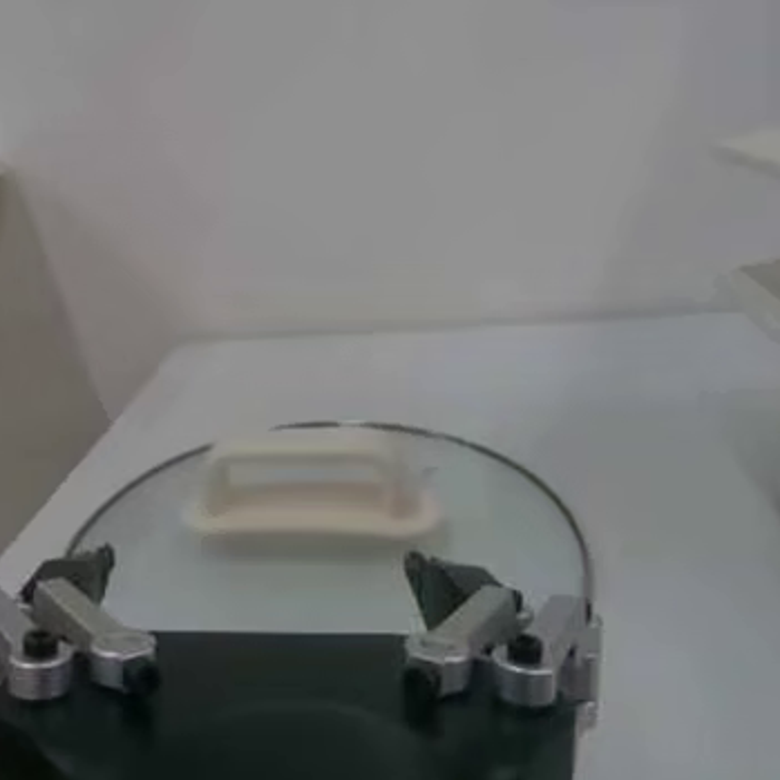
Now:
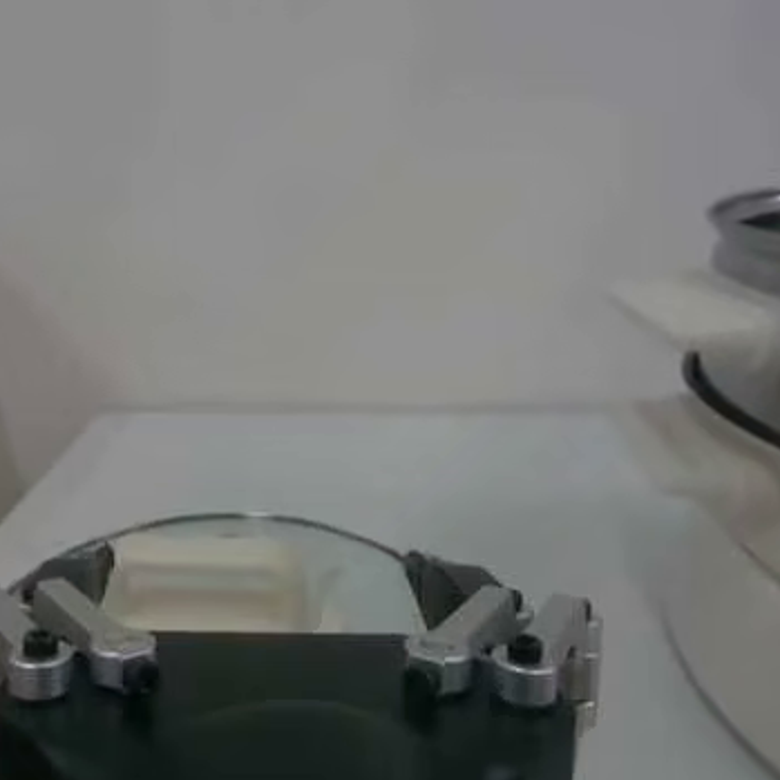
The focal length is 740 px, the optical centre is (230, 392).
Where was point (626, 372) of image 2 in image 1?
[721, 270]
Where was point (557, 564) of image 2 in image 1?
[656, 452]
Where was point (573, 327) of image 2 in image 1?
[662, 226]
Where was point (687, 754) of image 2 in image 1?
out of view
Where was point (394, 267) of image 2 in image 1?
[470, 176]
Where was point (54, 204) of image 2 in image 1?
[126, 138]
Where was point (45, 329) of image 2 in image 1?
[123, 265]
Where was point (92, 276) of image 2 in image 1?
[166, 208]
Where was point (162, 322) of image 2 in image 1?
[236, 250]
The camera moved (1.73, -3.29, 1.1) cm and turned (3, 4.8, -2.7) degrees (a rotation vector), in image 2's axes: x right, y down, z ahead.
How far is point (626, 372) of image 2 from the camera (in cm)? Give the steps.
Same point in image 1: (721, 270)
Lens distortion: small
With the camera's turn undone = (721, 270) rotated by (-3, -4.8, 2.7) degrees = (637, 335)
Shift in y = 335 - 372 = -37 px
Pixels from centre = 335 - 392 = -57 px
Depth = (focal length * move down - pixels from centre * move ahead) / shift = (740 * (-3.29) - (-57) * 1.1) / (-37) = (-2434.6 - (-62.7)) / (-37) = -2371.9 / (-37) = 64.1 cm
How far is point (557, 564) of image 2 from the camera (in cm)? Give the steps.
Same point in image 1: (656, 452)
Lens distortion: small
With the camera's turn undone = (656, 452) rotated by (-3, -4.8, 2.7) degrees = (575, 506)
Shift in y = 506 - 564 = -58 px
Pixels from centre = 506 - 392 = 114 px
Depth = (focal length * move down - pixels from centre * move ahead) / shift = (740 * (-3.29) - 114 * 1.1) / (-58) = (-2434.6 - 125.4) / (-58) = -2560 / (-58) = 44.1 cm
